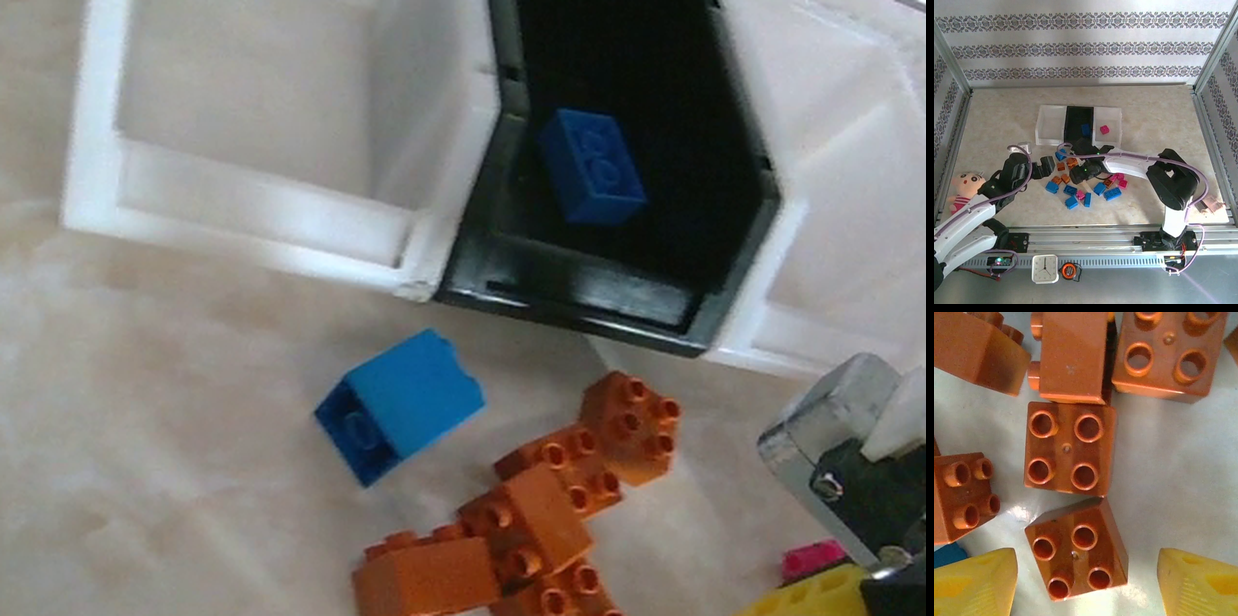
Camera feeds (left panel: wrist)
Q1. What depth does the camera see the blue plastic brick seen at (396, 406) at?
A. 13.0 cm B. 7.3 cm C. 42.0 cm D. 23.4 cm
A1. D.

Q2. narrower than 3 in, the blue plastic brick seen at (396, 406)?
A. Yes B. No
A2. A.

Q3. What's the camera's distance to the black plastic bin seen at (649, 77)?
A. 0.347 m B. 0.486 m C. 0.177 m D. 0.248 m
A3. A.

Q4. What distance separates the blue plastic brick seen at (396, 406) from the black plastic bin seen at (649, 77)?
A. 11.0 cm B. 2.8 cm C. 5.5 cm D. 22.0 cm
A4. D.

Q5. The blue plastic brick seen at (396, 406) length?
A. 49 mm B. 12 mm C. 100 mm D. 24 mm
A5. A.

